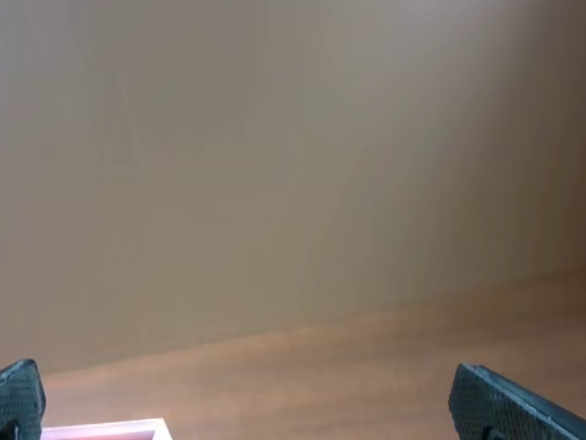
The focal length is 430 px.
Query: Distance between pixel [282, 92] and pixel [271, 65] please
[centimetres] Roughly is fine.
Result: 4 centimetres
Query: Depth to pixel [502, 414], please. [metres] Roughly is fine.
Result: 0.08 metres
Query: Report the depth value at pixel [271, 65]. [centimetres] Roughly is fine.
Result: 59 centimetres
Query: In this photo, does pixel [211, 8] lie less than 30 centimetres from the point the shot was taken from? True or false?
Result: false
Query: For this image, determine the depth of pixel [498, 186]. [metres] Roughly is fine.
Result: 0.66 metres
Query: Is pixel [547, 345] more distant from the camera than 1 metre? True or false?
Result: false
